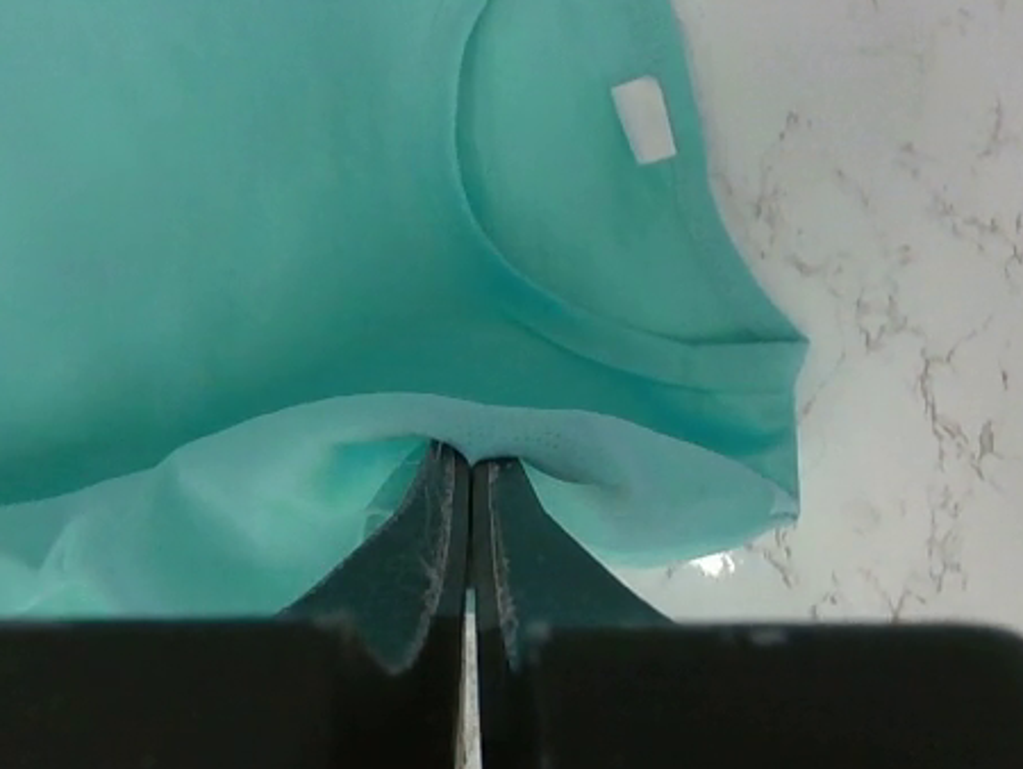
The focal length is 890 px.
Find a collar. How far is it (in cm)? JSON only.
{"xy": [671, 321], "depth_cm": 29.9}
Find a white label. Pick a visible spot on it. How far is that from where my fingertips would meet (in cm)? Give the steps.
Where the fingertips would meet: at (473, 459), depth ≈ 14.9 cm
White label: at (642, 121), depth ≈ 29.3 cm
Ahead = object depth − fingertip depth = 29.3 − 14.9 = 14.4 cm
Right of the fingertips ≈ 5.4 cm
Down from the fingertips ≈ -9.1 cm
Distance = √(ahead² + right² + down²) = √(14.4² + 5.4² + (-9.1)²) = 17.9 cm
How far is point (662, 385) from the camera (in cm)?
29.8
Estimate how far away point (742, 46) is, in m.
0.29
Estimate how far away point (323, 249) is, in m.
0.30
